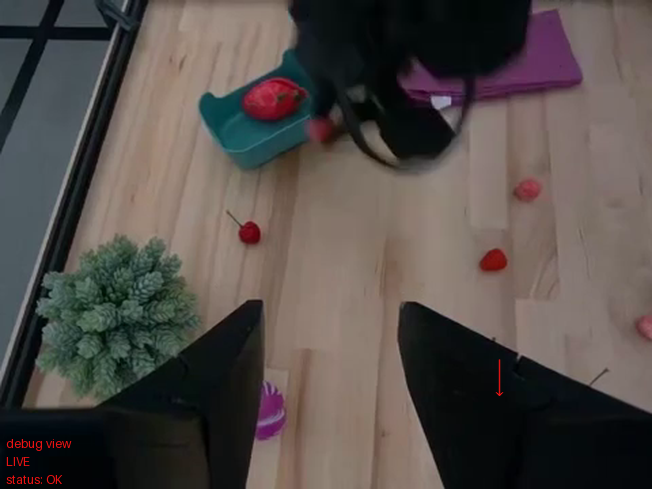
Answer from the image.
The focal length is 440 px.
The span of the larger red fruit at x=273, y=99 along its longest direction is 0.074 meters.
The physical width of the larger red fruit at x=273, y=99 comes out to 0.052 meters.
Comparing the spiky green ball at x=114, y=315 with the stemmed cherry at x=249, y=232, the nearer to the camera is the spiky green ball.
